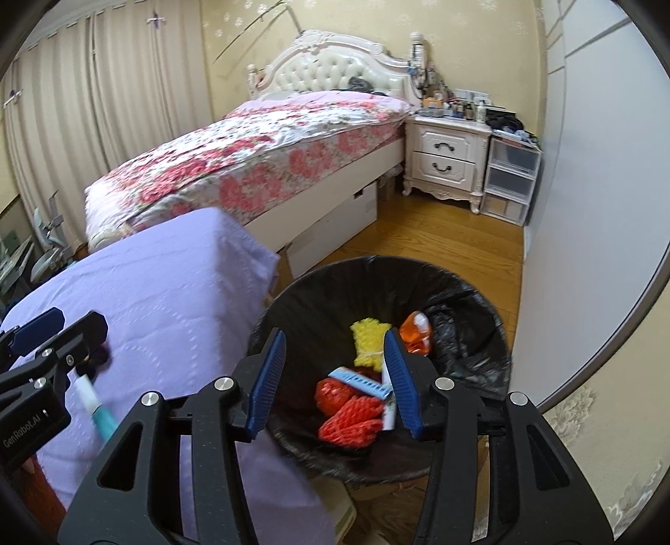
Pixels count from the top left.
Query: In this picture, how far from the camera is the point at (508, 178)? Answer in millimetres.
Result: That's 1249 mm.
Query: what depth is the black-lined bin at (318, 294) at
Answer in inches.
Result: Approximately 13.2 in.
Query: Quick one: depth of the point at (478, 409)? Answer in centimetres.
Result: 6.2 cm or so.
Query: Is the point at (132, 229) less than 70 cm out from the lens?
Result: yep
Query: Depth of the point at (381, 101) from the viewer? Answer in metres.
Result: Roughly 1.252 m.
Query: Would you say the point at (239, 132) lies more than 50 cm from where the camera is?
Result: yep
